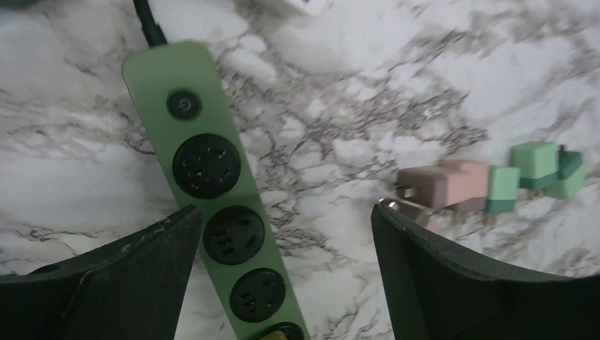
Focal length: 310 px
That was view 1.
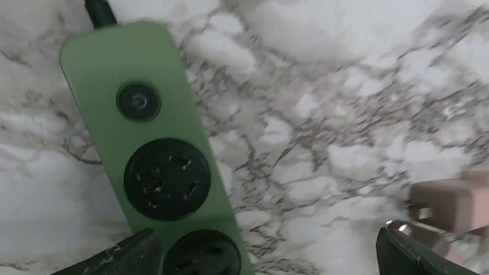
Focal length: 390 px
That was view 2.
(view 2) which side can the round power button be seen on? left
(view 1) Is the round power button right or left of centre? left
